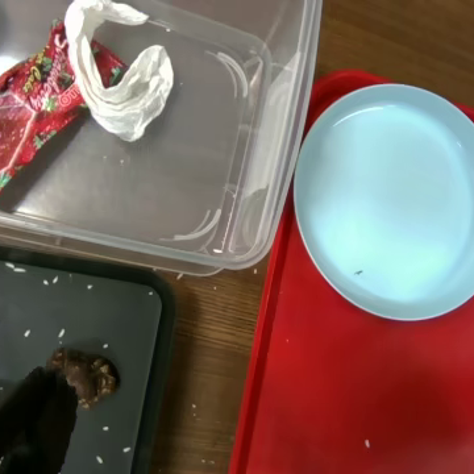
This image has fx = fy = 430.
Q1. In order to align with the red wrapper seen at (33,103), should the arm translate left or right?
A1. Left.

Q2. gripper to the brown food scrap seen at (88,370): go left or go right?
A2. Left.

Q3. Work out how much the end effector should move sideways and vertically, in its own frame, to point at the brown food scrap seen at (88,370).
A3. Left: 11.8 cm / down: 11.9 cm.

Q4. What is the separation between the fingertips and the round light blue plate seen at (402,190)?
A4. 28.4 cm.

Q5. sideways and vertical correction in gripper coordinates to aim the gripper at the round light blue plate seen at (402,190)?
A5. Right: 10.1 cm / down: 4.6 cm.

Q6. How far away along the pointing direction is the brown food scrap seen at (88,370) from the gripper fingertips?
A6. 13.1 cm.

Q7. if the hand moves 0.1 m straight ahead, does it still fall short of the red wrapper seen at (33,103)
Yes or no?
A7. Yes.

